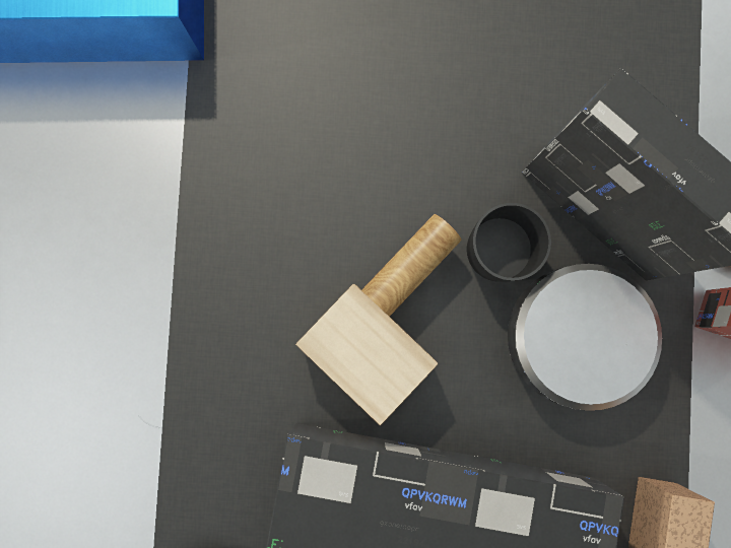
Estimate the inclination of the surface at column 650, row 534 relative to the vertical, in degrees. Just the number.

0

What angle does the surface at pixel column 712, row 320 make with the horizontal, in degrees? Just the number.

90

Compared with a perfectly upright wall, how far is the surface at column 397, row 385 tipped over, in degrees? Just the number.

90

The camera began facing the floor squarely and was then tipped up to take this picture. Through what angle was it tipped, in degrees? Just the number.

4

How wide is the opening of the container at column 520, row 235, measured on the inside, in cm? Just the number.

4.1

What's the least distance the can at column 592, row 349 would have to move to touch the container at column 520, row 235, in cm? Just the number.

0.7

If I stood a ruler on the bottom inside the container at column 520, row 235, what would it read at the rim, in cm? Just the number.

4.1

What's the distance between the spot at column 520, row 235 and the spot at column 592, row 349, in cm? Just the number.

8.3

